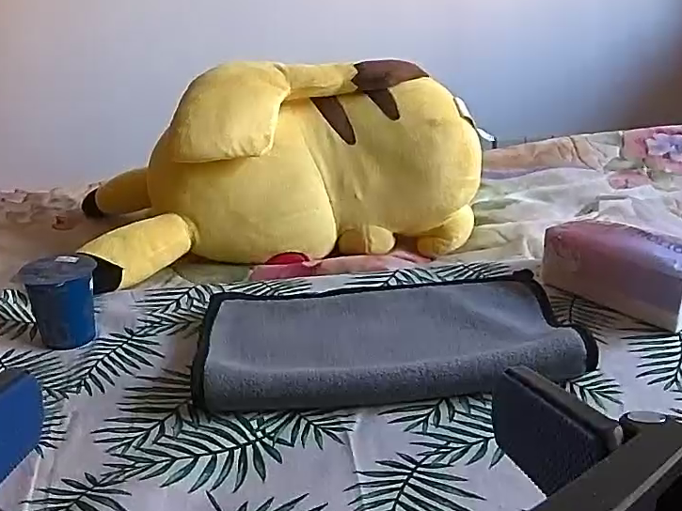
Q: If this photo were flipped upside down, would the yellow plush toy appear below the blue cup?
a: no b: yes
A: b
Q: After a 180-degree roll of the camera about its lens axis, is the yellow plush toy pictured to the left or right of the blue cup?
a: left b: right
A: a
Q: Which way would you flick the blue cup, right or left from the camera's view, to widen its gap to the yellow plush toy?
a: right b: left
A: b
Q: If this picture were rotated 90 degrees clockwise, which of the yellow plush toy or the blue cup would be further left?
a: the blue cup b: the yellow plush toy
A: a
